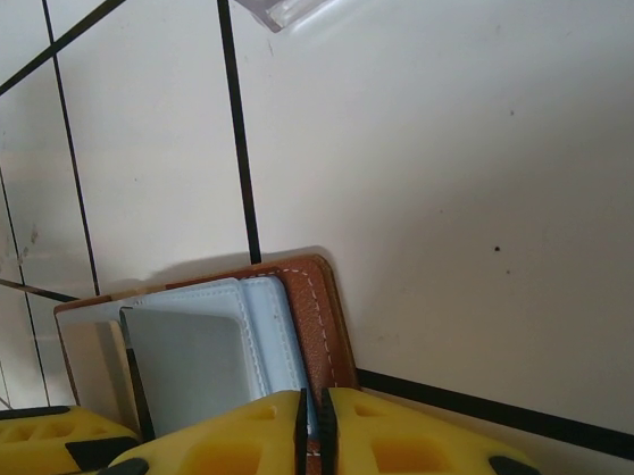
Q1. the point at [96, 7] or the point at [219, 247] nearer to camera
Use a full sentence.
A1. When the point at [96, 7] and the point at [219, 247] are compared by distance to the camera, the closer is the point at [219, 247].

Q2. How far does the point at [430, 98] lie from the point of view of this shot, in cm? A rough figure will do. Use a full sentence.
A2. Seen from the camera, the point at [430, 98] lies at a depth of 7cm.

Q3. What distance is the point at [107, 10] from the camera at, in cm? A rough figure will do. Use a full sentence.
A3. The estimated depth of the point at [107, 10] from the camera is 14cm.

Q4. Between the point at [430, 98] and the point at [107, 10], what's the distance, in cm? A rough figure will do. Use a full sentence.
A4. The distance from the point at [430, 98] to the point at [107, 10] is 11cm.

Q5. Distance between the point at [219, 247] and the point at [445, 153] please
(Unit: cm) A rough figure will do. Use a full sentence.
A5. Measured in 3D, the distance from the point at [219, 247] to the point at [445, 153] is 7cm.

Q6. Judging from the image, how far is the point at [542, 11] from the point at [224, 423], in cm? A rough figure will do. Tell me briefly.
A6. The point at [542, 11] and the point at [224, 423] are 8cm apart.

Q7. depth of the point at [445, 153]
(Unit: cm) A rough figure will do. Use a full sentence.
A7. The point at [445, 153] has a depth from the camera of 7cm.

